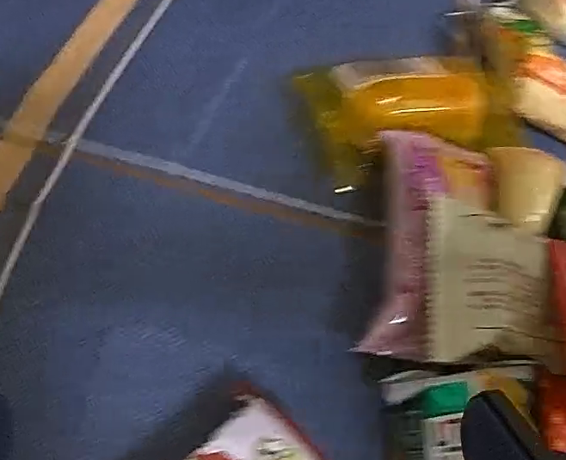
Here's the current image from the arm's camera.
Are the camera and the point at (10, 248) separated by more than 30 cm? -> No
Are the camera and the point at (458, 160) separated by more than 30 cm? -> No
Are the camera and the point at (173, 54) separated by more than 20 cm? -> Yes
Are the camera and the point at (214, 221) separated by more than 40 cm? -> No
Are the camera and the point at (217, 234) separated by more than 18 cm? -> Yes
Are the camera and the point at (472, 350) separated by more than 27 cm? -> No
